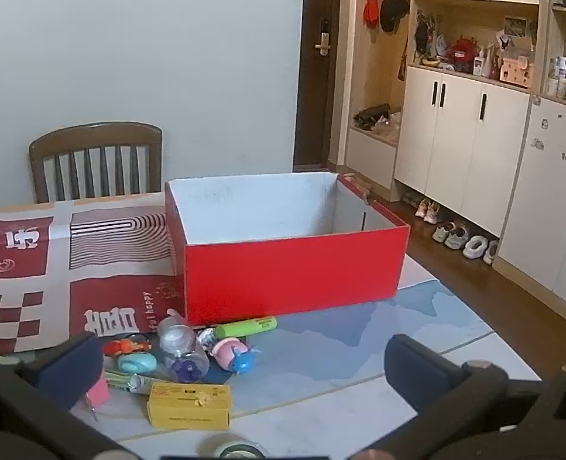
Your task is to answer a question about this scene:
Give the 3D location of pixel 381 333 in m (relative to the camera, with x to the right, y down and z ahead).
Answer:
(0.122, 0.125, 0.515)

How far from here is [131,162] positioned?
1443 mm

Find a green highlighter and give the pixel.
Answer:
(247, 328)

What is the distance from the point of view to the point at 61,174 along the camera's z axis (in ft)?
4.332

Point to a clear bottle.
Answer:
(184, 345)

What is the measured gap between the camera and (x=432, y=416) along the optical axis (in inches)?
2.76

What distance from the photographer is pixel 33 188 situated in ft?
4.336

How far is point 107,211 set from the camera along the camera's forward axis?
759mm

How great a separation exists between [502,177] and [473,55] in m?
0.939

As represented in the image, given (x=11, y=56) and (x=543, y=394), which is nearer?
(x=543, y=394)

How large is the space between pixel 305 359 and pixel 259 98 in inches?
50.10

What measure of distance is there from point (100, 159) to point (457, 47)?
236.7 centimetres

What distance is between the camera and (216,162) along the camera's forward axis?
62.99 inches

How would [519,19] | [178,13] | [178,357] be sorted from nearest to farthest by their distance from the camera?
[178,357] < [178,13] < [519,19]

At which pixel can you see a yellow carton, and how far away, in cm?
(188, 405), 34.9 cm

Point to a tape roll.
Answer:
[235, 450]

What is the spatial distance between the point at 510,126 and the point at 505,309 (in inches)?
36.85

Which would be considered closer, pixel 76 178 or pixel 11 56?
pixel 11 56

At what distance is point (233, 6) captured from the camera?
138.5cm

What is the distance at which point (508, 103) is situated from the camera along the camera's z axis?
202.1cm

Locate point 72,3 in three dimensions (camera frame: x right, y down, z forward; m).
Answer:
(-0.663, -0.740, 1.154)
